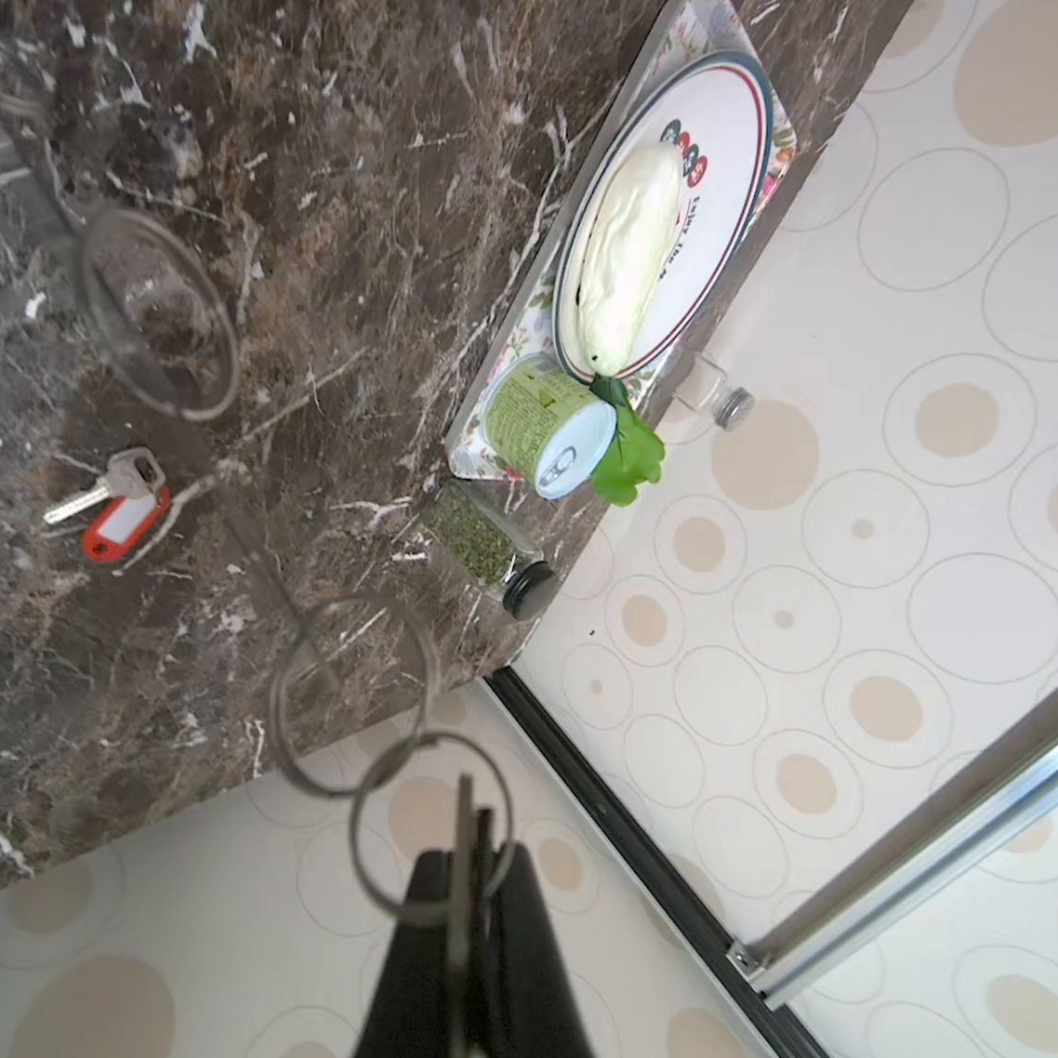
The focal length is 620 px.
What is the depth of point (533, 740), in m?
0.83
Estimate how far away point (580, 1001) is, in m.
0.61
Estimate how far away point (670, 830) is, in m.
0.75
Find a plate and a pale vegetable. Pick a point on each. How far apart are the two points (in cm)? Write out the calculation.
Plate: pixel (706, 112), depth ≈ 38.3 cm
Pale vegetable: pixel (637, 214), depth ≈ 35.2 cm
Offset in the image plane ≈ 8.9 cm
Depth offset = 38.3 − 35.2 = 3.1 cm
Total distance = √(offset in the image plane² + depth offset²) = √(8.9² + 3.1²) = 9.4 cm
